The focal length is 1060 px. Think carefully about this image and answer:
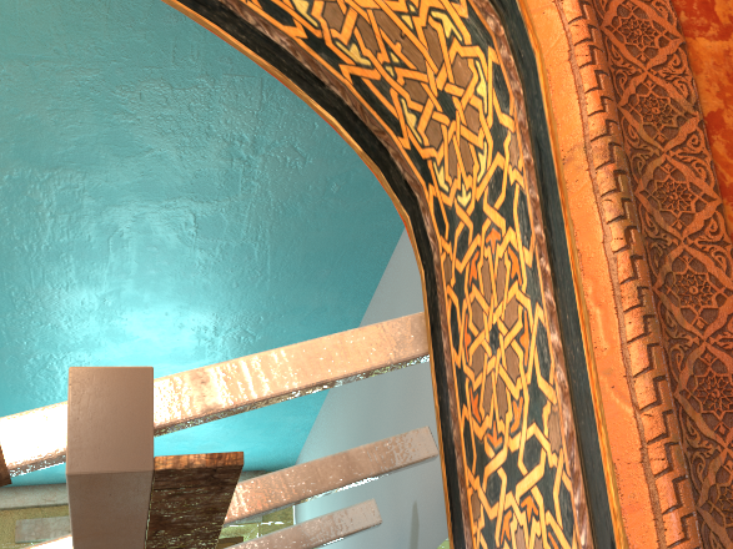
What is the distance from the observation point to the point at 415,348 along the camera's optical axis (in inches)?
131

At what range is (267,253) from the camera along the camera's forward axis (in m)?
6.24

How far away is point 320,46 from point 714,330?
1679 mm

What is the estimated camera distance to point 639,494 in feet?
6.05

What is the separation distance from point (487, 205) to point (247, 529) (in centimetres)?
745

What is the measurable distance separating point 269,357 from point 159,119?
212cm

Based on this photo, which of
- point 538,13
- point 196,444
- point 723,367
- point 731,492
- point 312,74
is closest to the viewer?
point 731,492

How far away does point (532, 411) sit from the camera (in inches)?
92.9

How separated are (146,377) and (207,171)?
9.23 feet

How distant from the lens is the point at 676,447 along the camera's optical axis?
73.2 inches

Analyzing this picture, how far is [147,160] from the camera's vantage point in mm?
5349

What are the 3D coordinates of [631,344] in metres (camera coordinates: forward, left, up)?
(1.94, -0.48, -0.13)

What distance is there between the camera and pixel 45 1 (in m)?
4.39

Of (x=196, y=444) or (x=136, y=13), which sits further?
(x=196, y=444)

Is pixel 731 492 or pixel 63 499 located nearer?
pixel 731 492

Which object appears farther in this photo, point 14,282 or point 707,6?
point 14,282

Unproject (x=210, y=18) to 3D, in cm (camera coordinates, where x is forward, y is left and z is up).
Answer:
(356, 46, 78)

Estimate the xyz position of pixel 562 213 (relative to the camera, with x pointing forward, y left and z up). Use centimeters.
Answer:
(222, -40, 13)

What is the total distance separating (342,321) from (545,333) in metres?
4.85

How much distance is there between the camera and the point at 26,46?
15.1 ft

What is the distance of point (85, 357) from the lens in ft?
23.9

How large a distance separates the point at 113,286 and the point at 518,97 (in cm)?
431

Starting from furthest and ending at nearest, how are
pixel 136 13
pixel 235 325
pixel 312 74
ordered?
pixel 235 325
pixel 136 13
pixel 312 74
